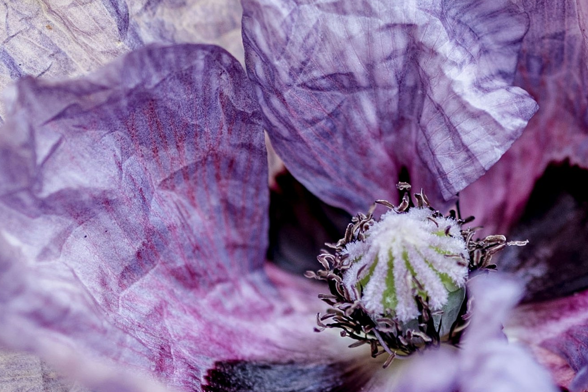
| camera depth of the ring of stamen located at (x=402, y=275) | 283 mm |
| camera-to-spot at pixel (x=208, y=144) distance | 282 mm |
| the spot at pixel (x=186, y=172) distance from viewpoint | 281 mm |
| depth of the spot at pixel (x=516, y=195) | 301 mm |
| distance from camera to the spot at pixel (x=483, y=85) | 285 mm |
| estimated 3D distance, the spot at pixel (x=208, y=144) to the ring of stamen located at (x=402, y=275) | 17 mm |
| est. distance the spot at pixel (x=516, y=195) to the spot at pixel (x=483, y=85) | 18 mm |
